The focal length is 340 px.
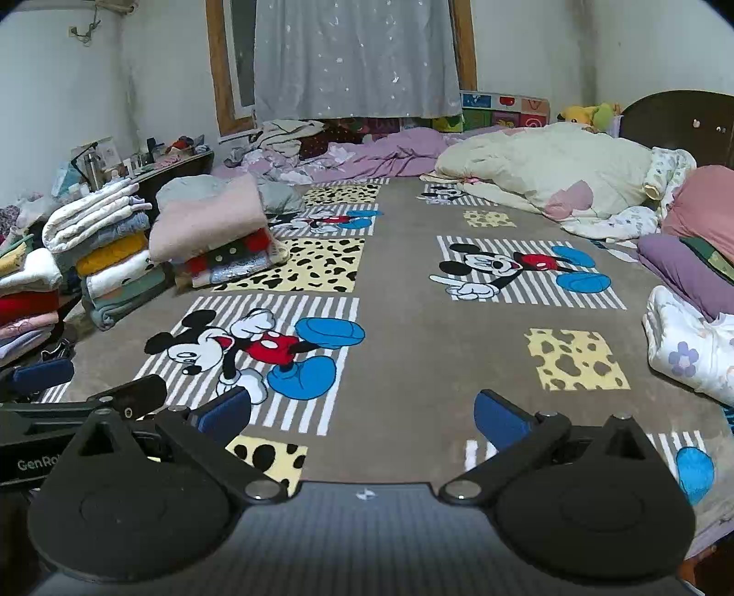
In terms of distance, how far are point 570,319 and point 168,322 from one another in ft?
2.387

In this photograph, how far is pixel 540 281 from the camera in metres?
0.604

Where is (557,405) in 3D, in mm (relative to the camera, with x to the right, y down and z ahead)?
(239, 116, 361)

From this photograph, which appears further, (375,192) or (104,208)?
(375,192)

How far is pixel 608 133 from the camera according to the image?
1110 mm

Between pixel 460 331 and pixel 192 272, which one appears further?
pixel 192 272

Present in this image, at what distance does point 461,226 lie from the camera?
857 millimetres

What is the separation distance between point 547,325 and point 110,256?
2.728 feet

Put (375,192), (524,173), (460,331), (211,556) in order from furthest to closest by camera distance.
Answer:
(375,192), (524,173), (460,331), (211,556)

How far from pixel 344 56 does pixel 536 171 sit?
4.087ft

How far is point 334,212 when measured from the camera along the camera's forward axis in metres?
1.049

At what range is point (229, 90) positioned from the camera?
1683 millimetres

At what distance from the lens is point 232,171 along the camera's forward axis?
1497mm

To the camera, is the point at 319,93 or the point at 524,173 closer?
the point at 524,173

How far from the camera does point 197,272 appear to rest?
671 millimetres

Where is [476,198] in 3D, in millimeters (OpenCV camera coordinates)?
(389, -383, 1079)

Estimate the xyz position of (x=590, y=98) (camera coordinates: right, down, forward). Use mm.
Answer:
(1335, -1245, 1386)

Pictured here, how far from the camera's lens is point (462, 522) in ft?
0.157

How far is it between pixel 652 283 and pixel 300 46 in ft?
6.208

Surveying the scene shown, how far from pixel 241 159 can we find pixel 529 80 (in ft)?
5.372

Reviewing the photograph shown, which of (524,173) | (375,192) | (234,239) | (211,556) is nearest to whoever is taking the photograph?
(211,556)

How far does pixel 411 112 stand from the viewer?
1.587 meters

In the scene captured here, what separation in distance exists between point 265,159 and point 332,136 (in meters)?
0.391
